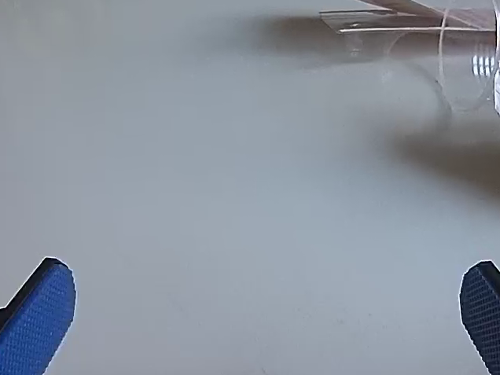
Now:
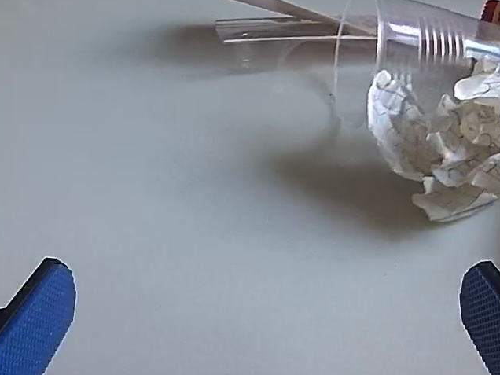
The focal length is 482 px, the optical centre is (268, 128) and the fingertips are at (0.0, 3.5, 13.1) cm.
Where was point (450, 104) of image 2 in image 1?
out of view
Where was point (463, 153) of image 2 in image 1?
out of view
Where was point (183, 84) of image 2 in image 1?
[297, 73]
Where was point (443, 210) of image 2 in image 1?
out of view
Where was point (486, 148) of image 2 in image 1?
out of view
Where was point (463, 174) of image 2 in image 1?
out of view
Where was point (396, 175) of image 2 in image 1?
out of view
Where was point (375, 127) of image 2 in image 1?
out of view
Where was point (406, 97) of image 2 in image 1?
out of view
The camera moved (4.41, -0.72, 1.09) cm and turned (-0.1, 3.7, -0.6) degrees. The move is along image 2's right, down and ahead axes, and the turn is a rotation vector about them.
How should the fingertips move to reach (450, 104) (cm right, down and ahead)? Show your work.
Match in image 1: out of view, so can't triangulate
Depth by eye ≈ 17.5 cm
Right of the camera ≈ 7.0 cm
Down from the camera ≈ -0.9 cm
Offset = (right, down, depth) − fingertips = (7.0, -0.9, 17.5) − (0.0, 3.5, 13.1) = (7.0, -4.4, 4.4) cm
Between the fingers? no
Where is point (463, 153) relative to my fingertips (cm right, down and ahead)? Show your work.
Match in image 1: out of view, so can't triangulate
Depth by eye ≈ 17.3 cm
Right of the camera ≈ 7.4 cm
Down from the camera ≈ 1.0 cm
Offset = (right, down, depth) − fingertips = (7.4, 1.0, 17.3) − (0.0, 3.5, 13.1) = (7.4, -2.5, 4.2) cm
Between the fingers? no
